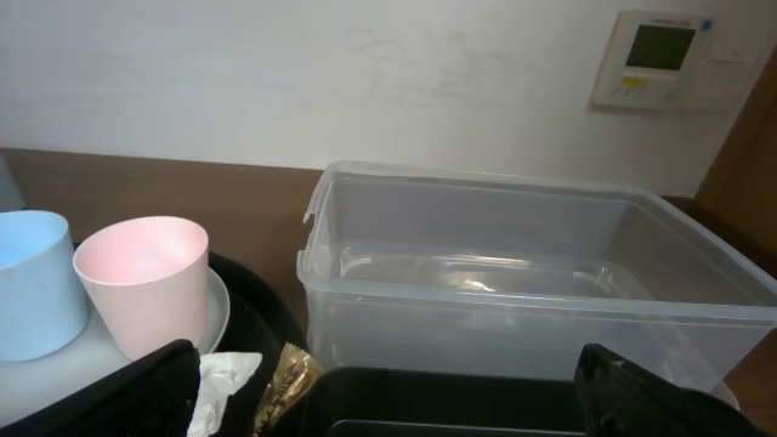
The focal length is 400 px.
Q: In the left-right direction, how far is the pink cup at x=145, y=291 from the fingers, in centimetres? Number only. Use signs: + is right.
A: -15.2
Q: What's the depth of the pink cup at x=145, y=291 in this frame, in centimetres? Number only.
A: 24.6
